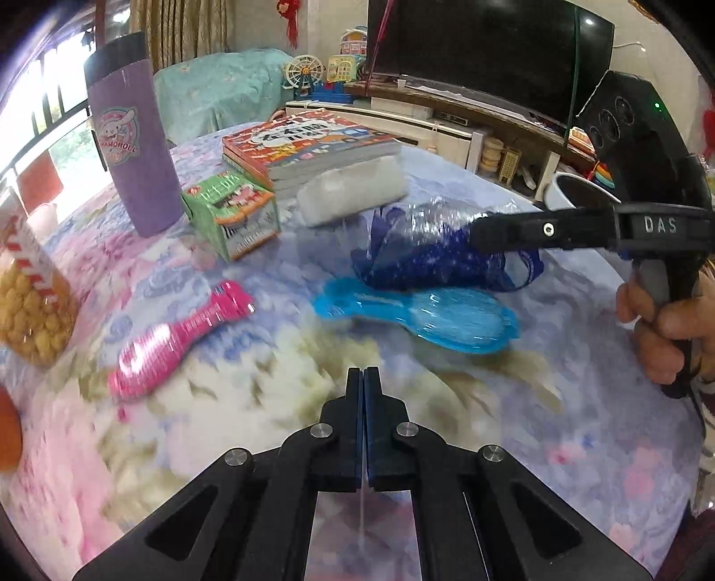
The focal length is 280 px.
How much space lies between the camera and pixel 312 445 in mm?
67

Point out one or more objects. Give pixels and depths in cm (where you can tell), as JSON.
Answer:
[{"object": "white soft packet", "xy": [353, 192], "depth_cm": 12.2}, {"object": "blue brush-shaped pack", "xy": [429, 313], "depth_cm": 11.5}, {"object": "wrapper", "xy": [429, 264], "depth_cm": 11.7}, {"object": "snack jar", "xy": [27, 304]}, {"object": "green carton", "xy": [233, 210]}, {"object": "white bin", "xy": [577, 190], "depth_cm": 25.4}]

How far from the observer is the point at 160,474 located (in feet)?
0.23

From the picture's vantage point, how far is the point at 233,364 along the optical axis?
105mm

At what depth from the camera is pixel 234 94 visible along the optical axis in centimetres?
107.1

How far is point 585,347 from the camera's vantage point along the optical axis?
0.375 ft

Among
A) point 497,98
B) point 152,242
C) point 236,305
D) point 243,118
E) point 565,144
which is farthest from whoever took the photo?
point 243,118

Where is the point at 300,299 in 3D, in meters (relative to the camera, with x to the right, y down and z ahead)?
(-0.029, -0.004, 0.130)

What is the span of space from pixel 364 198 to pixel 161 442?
141mm

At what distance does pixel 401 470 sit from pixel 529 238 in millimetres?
91

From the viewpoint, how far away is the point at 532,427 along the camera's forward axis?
9.1 cm

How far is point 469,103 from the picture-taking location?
0.92 metres

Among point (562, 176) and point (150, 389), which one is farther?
point (562, 176)

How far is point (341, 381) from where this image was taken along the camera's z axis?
105 mm

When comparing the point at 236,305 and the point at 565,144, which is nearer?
the point at 236,305

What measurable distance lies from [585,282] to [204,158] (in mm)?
404

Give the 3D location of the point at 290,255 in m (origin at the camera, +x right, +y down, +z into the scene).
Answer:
(-0.040, -0.029, 0.150)

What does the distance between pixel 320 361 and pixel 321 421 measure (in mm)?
32
